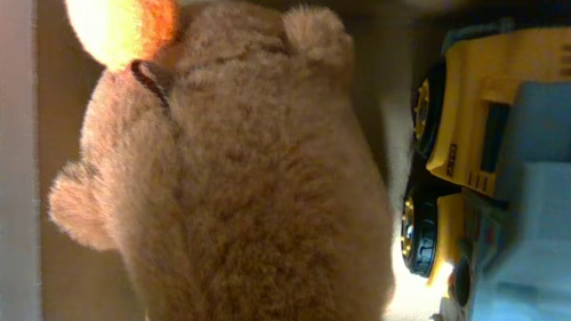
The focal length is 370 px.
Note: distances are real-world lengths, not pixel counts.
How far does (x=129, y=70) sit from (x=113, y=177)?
0.080ft

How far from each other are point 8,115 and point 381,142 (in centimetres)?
12.7

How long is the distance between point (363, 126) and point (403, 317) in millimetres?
83

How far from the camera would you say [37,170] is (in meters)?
0.077

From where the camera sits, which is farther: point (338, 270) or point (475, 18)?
point (475, 18)

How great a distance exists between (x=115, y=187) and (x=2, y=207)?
2.4cm

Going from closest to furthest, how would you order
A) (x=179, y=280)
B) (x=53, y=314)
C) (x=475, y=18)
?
(x=179, y=280) → (x=53, y=314) → (x=475, y=18)

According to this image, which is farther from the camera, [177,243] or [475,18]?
[475,18]

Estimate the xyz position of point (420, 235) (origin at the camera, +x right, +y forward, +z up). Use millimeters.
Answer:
(41, 116, -23)

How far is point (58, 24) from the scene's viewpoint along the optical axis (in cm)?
7.8

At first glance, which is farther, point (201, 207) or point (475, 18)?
point (475, 18)

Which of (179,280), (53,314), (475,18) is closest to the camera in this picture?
(179,280)

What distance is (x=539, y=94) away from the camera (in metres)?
0.079

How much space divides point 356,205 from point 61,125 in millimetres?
69

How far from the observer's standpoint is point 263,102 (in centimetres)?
7.9

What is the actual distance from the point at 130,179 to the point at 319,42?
52mm

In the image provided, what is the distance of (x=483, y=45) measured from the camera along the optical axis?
0.332 feet

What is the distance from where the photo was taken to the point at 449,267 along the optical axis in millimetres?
108

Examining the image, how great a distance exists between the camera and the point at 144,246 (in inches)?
2.74

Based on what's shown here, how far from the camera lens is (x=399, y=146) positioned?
0.504 feet

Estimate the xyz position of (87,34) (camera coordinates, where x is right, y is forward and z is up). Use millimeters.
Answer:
(-43, 78, 27)

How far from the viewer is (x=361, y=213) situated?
7.7 centimetres

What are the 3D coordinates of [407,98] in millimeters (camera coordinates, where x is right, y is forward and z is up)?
(48, 151, 24)
